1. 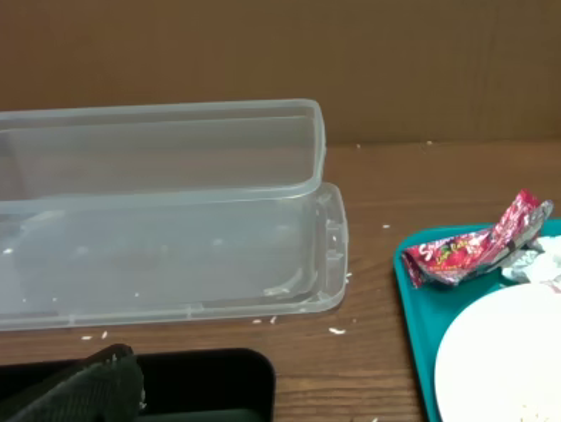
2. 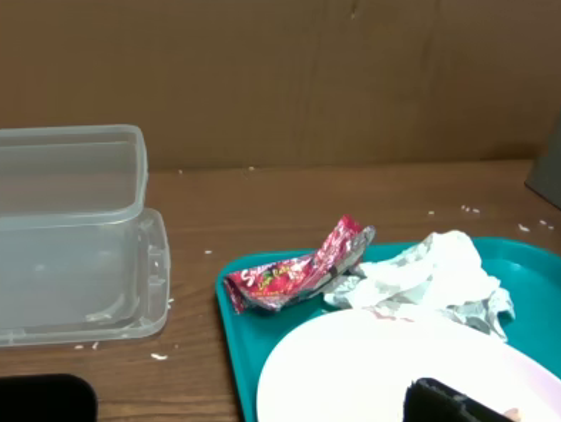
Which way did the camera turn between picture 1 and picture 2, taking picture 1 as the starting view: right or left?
right
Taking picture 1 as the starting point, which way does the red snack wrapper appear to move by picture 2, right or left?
left
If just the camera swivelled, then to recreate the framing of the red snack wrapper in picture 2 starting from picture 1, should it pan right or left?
right
